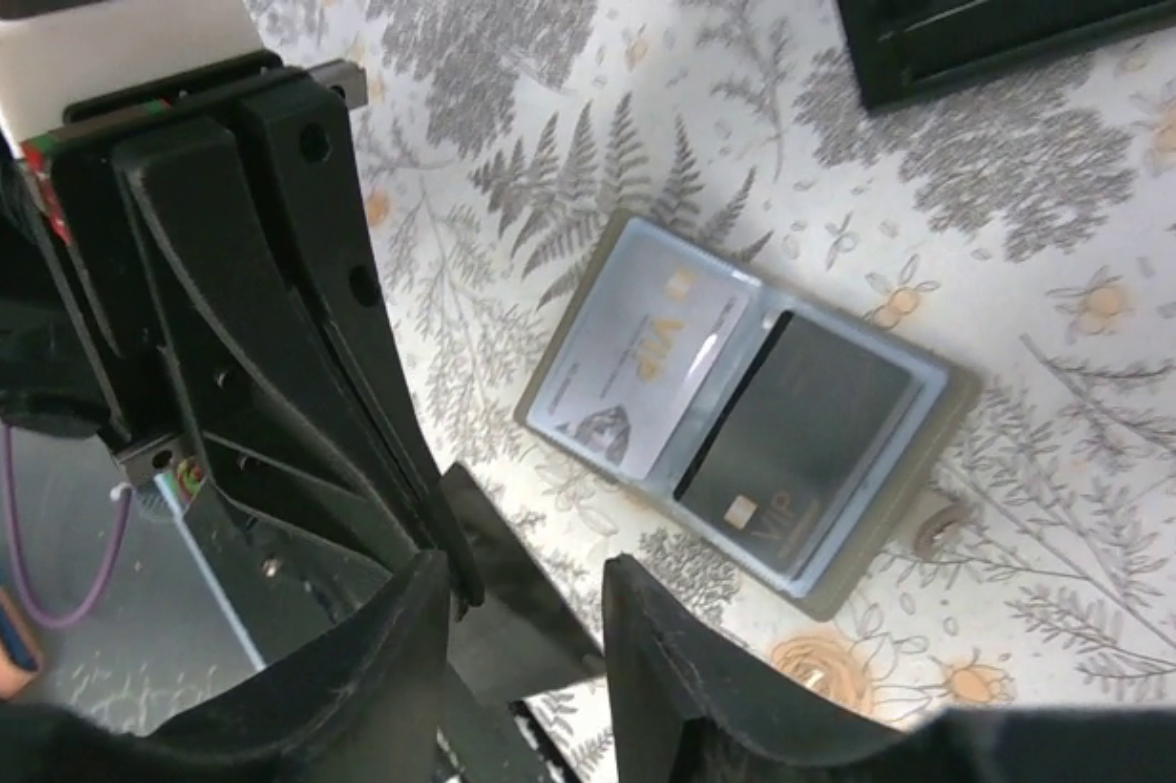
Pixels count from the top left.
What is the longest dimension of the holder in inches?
6.6 inches

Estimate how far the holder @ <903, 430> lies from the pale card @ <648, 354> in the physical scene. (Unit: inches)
3.9 inches

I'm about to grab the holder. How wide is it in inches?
3.8 inches

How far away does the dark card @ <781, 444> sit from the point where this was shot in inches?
12.1 inches

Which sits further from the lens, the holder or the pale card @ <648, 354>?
the pale card

